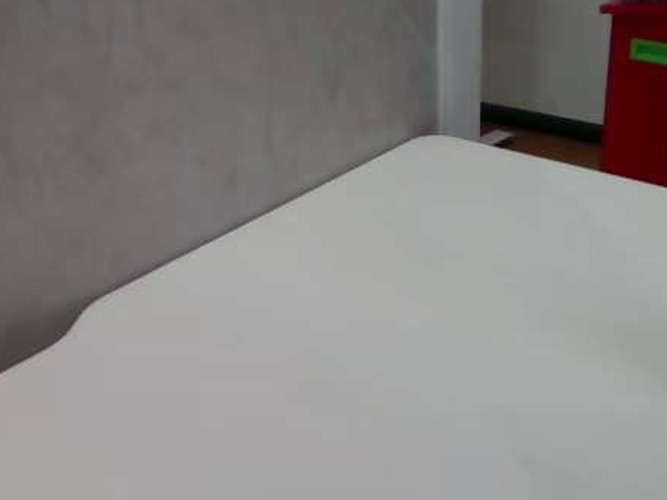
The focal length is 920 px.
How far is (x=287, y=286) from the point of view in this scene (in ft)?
1.96

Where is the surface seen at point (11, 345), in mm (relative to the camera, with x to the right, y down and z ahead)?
(-197, 59, 560)

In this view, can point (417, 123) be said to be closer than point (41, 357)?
No

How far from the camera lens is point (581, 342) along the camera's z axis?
1.740 ft

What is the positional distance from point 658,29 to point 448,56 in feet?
2.65

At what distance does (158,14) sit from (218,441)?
0.26m

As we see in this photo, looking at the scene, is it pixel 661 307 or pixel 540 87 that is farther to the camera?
pixel 540 87

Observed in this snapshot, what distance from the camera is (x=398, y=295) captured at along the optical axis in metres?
0.58

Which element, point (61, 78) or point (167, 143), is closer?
point (61, 78)

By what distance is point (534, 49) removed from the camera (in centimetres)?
214.5

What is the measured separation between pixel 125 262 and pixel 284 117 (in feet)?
0.53

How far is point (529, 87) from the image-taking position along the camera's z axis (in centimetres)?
218.5

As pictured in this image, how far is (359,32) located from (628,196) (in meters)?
0.23

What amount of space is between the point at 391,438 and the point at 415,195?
28.2cm

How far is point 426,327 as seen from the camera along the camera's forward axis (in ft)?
1.80

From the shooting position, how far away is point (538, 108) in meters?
2.19

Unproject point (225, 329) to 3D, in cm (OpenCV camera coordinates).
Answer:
(-6.5, 4.8, 55.5)

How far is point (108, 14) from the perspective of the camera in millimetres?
531

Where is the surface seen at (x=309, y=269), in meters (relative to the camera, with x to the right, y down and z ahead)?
(-0.016, 0.013, 0.614)

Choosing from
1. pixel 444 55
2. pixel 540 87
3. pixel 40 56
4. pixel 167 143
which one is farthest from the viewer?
pixel 540 87

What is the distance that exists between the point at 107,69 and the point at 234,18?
0.10 metres

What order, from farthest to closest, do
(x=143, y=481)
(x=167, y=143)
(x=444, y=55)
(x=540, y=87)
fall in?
(x=540, y=87) > (x=444, y=55) > (x=167, y=143) > (x=143, y=481)

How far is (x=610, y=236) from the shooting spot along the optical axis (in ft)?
2.10
